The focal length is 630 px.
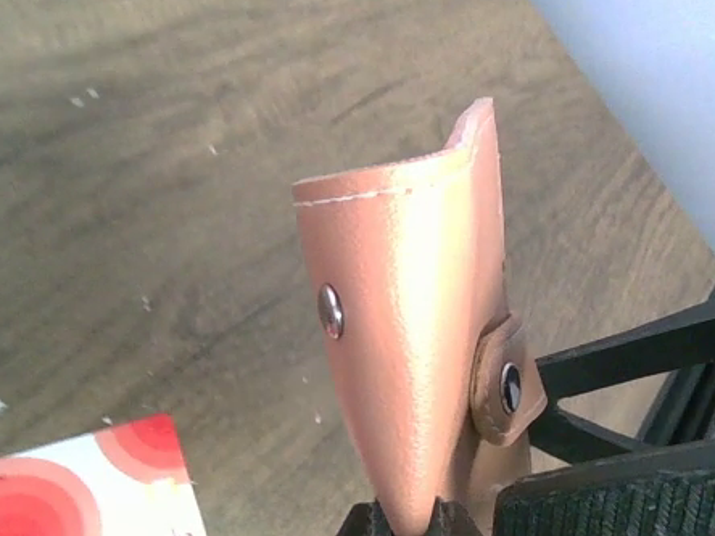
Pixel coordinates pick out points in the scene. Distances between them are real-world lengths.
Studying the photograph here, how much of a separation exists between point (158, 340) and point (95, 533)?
0.239 ft

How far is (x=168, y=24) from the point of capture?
0.31 m

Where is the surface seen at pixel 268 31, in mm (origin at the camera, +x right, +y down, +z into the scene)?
(-46, -122, 340)

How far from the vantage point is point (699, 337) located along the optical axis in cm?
14.1

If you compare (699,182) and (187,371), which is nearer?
(187,371)

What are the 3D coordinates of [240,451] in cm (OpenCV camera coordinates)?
(-4.6, 7.3, 24.9)

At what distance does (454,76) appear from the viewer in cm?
40.0

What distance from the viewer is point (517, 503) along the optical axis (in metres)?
0.09

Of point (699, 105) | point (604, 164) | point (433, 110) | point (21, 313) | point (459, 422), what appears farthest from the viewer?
point (699, 105)

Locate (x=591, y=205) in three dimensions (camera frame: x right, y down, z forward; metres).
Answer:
(0.159, -0.043, 0.421)

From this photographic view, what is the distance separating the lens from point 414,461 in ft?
0.26

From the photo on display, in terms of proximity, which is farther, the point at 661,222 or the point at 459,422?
the point at 661,222

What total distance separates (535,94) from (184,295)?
29.1 cm

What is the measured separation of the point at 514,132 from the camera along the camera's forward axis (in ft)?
1.34

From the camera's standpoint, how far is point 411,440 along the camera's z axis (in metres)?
0.08

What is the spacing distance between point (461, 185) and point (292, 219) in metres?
0.23

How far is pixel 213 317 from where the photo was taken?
26.5cm

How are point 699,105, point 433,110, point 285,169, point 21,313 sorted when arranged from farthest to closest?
point 699,105, point 433,110, point 285,169, point 21,313

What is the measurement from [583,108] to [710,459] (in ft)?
1.38

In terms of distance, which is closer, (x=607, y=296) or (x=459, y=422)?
(x=459, y=422)

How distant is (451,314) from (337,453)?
20.1 centimetres

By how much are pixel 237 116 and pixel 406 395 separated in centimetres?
25.6

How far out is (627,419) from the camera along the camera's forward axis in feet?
1.19
